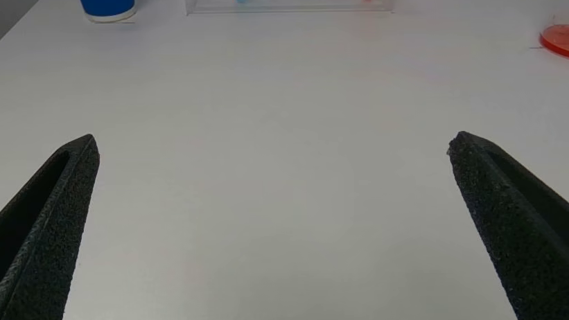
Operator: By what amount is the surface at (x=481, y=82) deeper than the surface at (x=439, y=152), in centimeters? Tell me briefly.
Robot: 7.7 centimetres, approximately.
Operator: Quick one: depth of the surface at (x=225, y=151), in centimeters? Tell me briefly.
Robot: Its depth is about 33.3 centimetres.
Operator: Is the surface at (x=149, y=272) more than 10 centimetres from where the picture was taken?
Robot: yes
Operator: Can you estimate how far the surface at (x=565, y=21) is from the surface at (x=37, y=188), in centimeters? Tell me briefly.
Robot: My estimate is 50.8 centimetres.
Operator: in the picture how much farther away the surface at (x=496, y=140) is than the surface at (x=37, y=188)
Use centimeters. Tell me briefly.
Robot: Roughly 26.3 centimetres farther from the camera.
